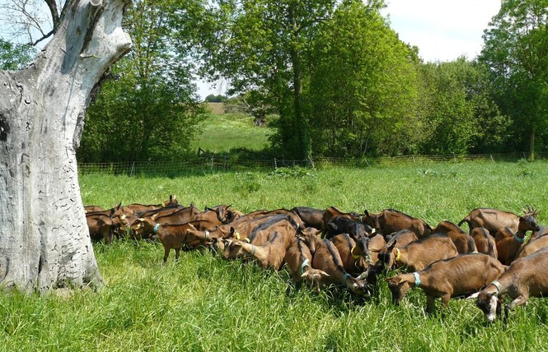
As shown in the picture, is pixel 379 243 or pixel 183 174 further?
pixel 183 174

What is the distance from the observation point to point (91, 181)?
17.8m

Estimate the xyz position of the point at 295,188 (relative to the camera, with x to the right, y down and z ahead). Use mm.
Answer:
(747, 445, 15758)

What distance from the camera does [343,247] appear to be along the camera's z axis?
689cm

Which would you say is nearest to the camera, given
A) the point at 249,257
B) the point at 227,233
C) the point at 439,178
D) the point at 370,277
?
the point at 370,277

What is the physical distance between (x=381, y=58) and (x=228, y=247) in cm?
2462

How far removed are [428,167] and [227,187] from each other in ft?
52.2

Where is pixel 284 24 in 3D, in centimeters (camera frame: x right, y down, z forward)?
(64, -909, 2703)

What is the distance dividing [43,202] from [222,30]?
21.0m

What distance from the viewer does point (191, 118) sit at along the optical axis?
26609 millimetres

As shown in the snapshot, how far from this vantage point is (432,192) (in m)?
14.4

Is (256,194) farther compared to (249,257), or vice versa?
(256,194)

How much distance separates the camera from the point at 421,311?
5.25 m

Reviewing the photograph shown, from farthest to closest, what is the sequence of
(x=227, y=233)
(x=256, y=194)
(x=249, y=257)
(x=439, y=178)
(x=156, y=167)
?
(x=156, y=167)
(x=439, y=178)
(x=256, y=194)
(x=227, y=233)
(x=249, y=257)

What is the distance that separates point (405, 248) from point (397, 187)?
9743mm

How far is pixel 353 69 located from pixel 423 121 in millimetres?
11442

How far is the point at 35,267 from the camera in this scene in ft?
18.2

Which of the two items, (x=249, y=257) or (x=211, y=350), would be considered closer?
(x=211, y=350)

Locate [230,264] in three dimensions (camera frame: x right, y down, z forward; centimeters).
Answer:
(-64, 130, 666)

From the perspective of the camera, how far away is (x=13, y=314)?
4.77 m

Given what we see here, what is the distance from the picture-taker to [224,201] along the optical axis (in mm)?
13305

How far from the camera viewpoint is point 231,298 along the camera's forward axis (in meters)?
5.60

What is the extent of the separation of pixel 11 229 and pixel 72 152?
1197mm
